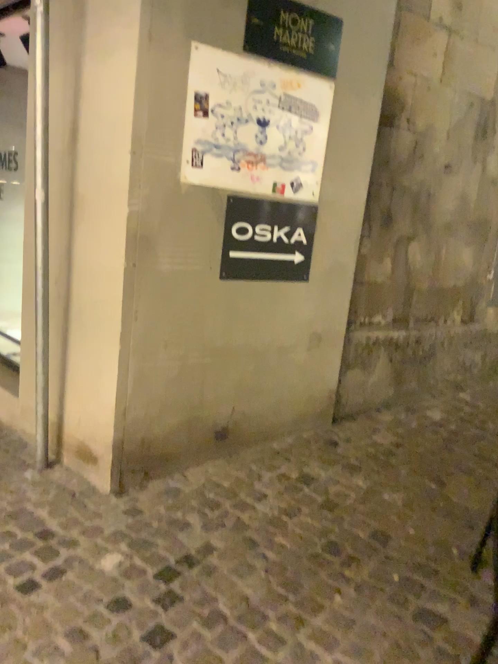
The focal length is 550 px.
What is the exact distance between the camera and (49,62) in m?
2.36

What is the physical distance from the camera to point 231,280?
8.79ft

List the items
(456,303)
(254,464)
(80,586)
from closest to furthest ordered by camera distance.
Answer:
(80,586), (254,464), (456,303)

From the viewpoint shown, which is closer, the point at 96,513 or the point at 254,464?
the point at 96,513

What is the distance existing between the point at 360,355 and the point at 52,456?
1.89 meters

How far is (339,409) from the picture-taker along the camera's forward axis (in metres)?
3.39

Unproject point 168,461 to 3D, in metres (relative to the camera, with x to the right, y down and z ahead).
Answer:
(-0.40, 0.68, 2.73)

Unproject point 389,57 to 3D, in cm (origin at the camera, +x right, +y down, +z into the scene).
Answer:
(77, -146, 299)

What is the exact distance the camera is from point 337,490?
2611 mm

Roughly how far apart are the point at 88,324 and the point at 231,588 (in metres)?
1.33

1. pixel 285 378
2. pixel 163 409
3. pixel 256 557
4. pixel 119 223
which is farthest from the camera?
pixel 285 378

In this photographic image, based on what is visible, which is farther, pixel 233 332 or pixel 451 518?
pixel 233 332

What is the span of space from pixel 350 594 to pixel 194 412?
1.16 metres

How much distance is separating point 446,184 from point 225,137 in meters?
1.72

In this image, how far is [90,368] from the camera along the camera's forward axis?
2592 mm

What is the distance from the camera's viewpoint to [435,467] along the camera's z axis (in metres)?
2.88

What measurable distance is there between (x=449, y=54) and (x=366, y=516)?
2689mm

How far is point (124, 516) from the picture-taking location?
7.70 ft

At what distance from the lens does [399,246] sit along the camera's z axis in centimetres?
342

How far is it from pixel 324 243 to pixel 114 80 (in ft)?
4.26

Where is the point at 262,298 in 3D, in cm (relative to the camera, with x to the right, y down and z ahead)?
(7, -14, 281)

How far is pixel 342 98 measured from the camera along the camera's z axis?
9.20ft
